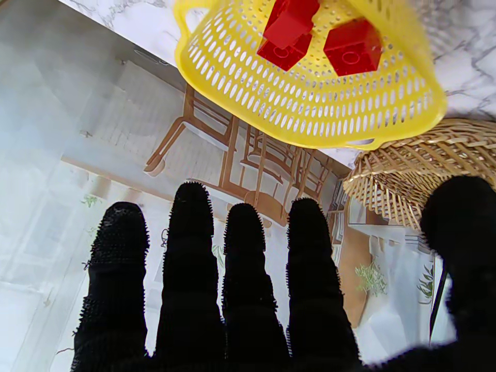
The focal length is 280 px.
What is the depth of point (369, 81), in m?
0.238
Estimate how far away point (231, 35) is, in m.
0.242
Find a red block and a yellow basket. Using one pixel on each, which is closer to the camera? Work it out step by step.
Red block: at (353, 45), depth ≈ 20.2 cm
Yellow basket: at (319, 110), depth ≈ 27.8 cm
Compare the depths: 20.2 < 27.8
Answer: red block
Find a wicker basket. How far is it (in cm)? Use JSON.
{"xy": [482, 149], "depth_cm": 24.6}
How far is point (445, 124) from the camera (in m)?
0.276
